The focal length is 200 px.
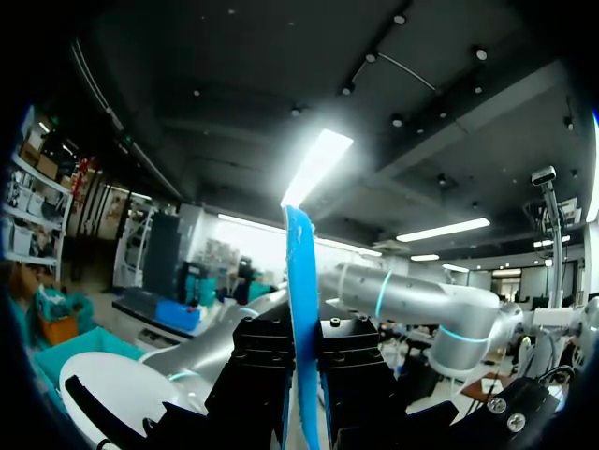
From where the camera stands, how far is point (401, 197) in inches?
126.71

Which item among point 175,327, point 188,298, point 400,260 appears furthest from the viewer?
point 400,260

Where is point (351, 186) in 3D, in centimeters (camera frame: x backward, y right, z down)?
(-313.7, 75.5, -73.0)

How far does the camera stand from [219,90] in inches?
73.65

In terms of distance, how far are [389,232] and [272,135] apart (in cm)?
371.5

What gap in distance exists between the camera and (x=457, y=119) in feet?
3.779

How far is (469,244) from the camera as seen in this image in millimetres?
4080

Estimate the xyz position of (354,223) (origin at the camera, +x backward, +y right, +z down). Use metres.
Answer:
(-5.130, 1.290, -0.187)

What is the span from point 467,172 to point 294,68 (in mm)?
2682

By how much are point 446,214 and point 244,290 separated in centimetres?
442.4

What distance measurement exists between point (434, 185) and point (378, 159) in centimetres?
118.5

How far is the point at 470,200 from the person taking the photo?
2.653 metres

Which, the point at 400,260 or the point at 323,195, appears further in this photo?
the point at 400,260

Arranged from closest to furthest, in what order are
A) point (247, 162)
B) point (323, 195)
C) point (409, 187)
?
1. point (409, 187)
2. point (247, 162)
3. point (323, 195)

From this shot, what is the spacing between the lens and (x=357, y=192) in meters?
3.348

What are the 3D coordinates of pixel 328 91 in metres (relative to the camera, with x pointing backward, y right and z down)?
(-1.745, 0.244, -1.499)

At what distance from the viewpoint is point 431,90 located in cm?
127.1

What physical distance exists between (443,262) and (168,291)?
6.885 metres

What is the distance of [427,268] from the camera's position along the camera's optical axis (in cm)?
544.5

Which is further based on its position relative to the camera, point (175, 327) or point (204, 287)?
point (204, 287)

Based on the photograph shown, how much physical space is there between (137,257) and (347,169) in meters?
4.457

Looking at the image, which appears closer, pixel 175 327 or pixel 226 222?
pixel 175 327

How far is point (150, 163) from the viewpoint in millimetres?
2768
